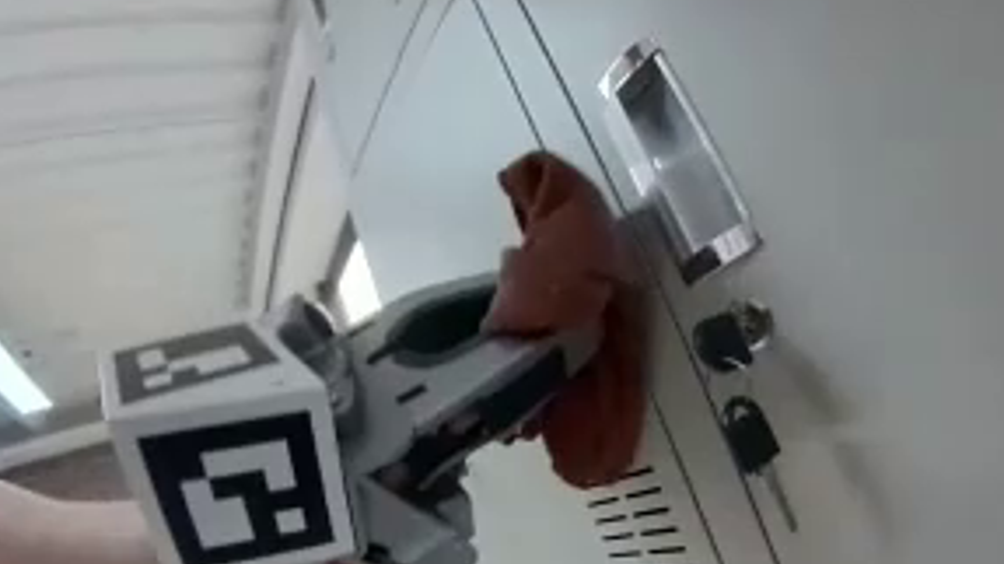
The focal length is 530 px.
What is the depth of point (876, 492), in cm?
17.3
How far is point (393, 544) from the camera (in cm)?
18.0
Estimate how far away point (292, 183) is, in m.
2.11
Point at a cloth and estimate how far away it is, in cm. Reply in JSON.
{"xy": [568, 274], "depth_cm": 20.0}
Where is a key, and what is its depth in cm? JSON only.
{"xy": [746, 429], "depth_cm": 17.4}
